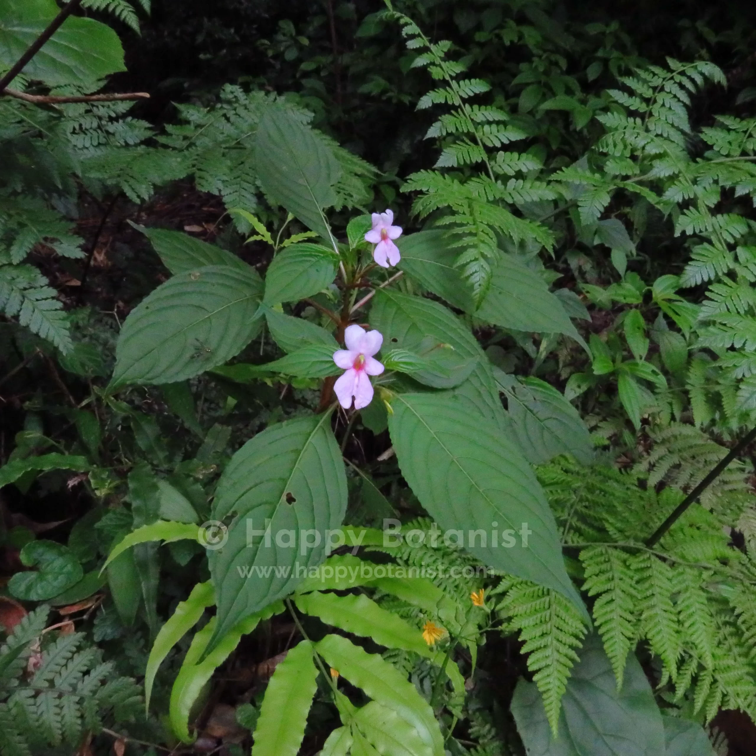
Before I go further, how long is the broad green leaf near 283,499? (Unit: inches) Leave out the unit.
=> 5.7
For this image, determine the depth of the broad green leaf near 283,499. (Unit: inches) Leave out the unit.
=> 16.3
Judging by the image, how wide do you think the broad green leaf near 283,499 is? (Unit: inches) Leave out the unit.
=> 2.6
